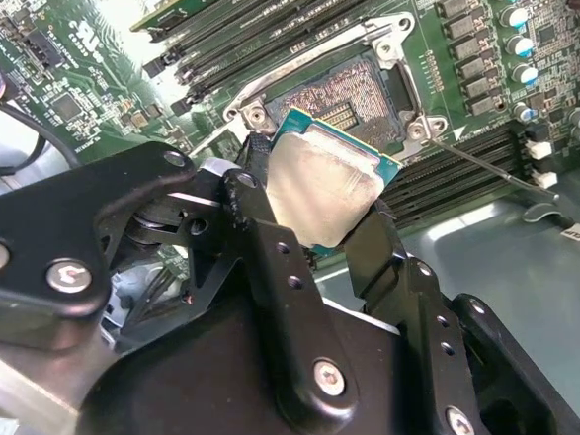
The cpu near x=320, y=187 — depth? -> 14.1 cm
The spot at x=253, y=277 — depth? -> 8.0 cm
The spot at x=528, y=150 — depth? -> 20.1 cm
